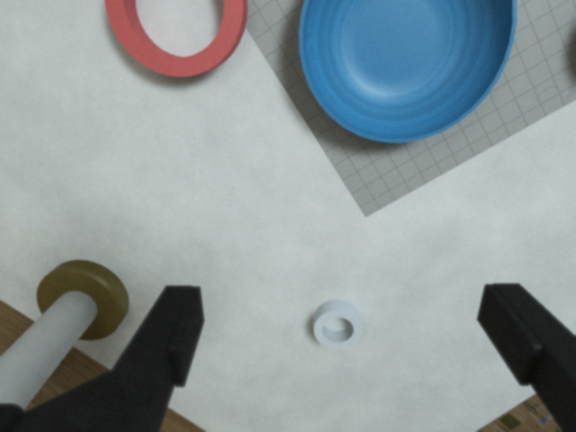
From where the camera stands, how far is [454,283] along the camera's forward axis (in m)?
0.403

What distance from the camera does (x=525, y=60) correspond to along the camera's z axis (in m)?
0.322

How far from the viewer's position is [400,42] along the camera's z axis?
0.317 meters

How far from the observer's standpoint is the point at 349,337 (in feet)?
1.354

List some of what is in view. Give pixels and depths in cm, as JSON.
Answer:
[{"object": "bowl", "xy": [404, 61], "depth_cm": 32.2}]

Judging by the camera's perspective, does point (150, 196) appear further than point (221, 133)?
Yes

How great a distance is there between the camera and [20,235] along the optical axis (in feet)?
1.328

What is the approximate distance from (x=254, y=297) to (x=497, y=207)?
25.4 centimetres

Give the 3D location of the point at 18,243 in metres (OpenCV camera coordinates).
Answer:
(-0.277, 0.028, 0.408)

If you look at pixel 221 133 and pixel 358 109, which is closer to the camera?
pixel 358 109

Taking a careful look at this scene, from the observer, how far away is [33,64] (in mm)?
341

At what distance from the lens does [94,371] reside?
0.506 metres

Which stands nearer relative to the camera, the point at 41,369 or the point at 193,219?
the point at 41,369

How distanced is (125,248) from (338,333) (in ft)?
0.788

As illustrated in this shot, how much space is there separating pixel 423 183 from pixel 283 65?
6.43 inches

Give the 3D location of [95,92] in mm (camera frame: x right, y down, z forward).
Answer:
(-168, -108, 347)

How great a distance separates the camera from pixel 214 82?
13.37 inches

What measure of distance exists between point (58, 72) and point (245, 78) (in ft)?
0.532
